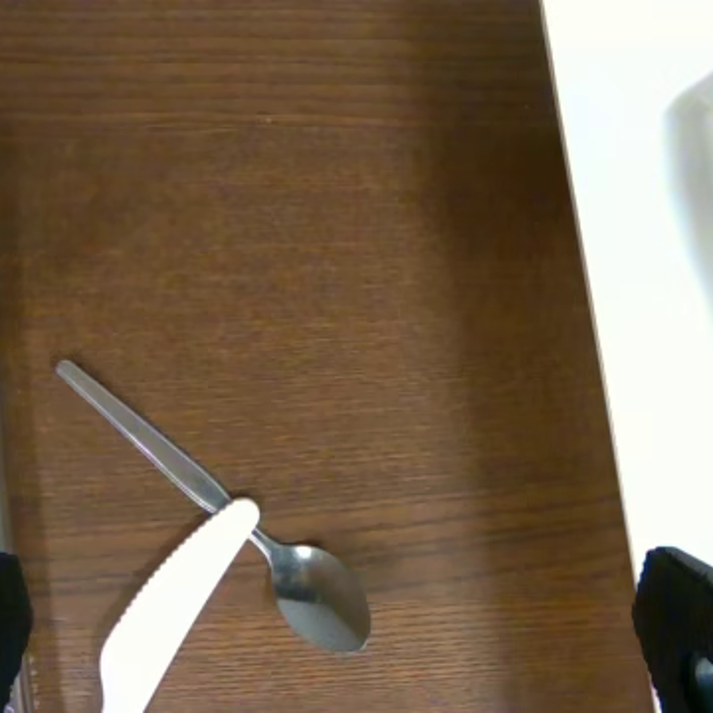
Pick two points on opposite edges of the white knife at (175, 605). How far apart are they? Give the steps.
True size ≈ 2.0 cm
Opposite edges: (145, 587), (196, 617)
Apparent size = √((196 - 145)² + (617 - 587)²) = 59 px
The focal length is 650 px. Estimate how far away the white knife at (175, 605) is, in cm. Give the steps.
Distance from the camera = focal length × true size / apparent size = 650 × 2.0 / 59 = 22.0 cm
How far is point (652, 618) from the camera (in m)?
0.092
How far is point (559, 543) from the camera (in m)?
0.231
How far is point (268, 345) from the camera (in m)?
0.231
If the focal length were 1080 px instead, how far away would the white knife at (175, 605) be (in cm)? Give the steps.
Distance from the camera = focal length × true size / apparent size = 1080 × 2.0 / 59 = 36.6 cm
